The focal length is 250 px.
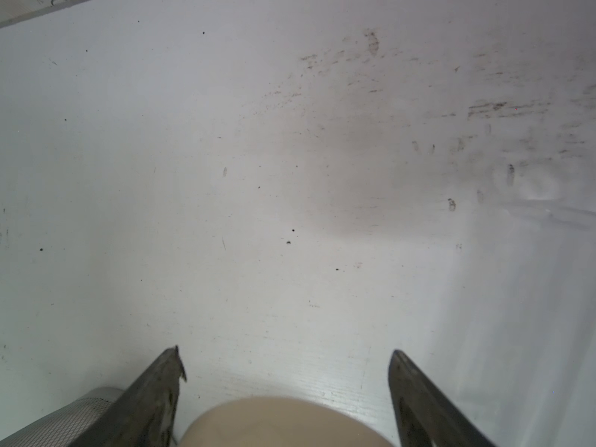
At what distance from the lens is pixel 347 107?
20.2cm

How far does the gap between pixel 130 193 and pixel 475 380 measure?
0.336 metres

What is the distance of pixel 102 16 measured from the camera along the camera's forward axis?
0.862ft

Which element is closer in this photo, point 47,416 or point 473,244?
point 473,244

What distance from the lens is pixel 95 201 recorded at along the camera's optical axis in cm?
26.7

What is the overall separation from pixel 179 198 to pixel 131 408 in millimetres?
202

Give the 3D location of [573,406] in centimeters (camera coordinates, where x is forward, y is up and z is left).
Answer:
(17.0, -10.8, -17.4)

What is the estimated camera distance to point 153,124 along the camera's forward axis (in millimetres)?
247

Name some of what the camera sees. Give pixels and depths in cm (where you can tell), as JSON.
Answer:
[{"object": "white table", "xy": [193, 193], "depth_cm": 23.6}, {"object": "tan lid", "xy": [283, 422]}]

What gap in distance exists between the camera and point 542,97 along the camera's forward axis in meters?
0.173

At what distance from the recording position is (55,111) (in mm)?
282

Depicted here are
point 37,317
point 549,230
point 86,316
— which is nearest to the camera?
point 549,230

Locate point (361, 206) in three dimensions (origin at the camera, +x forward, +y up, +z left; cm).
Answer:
(20.0, 1.2, -4.9)

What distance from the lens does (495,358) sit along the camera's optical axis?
0.180m

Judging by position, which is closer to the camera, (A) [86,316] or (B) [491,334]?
(B) [491,334]

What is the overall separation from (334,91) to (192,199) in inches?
6.16

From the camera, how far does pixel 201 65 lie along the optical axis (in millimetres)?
233

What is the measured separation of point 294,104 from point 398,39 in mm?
88
